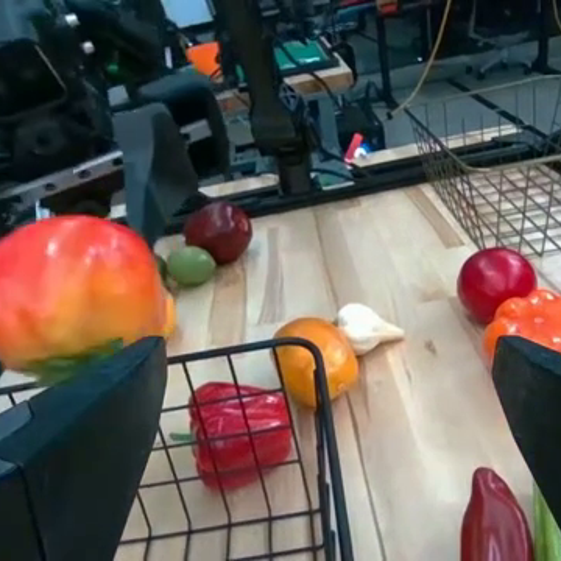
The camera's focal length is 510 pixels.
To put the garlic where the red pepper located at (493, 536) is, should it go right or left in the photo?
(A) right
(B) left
(A) right
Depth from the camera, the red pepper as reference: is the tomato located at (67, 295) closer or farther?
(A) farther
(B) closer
(B) closer
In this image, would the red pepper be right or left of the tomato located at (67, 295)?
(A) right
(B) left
(A) right
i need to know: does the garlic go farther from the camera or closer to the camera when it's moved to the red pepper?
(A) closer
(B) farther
(A) closer
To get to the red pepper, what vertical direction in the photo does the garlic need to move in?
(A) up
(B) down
(B) down
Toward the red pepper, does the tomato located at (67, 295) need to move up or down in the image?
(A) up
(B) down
(B) down
